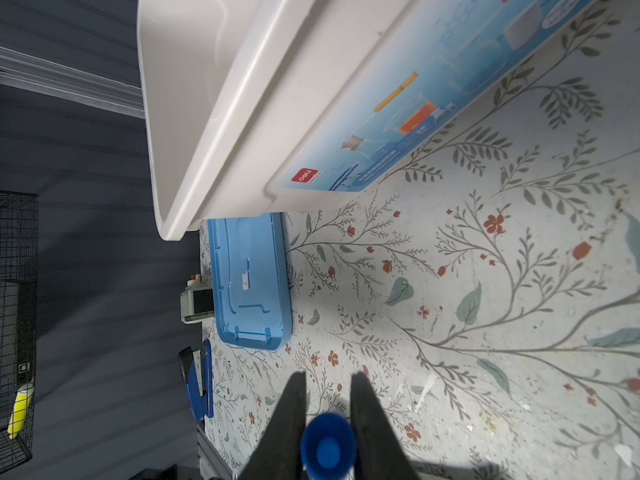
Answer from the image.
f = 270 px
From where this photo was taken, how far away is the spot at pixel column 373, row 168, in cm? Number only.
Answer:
21.9
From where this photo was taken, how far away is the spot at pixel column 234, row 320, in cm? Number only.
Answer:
50.2
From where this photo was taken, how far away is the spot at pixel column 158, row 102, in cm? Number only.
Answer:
23.6
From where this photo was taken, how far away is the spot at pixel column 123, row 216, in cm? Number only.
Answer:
61.1
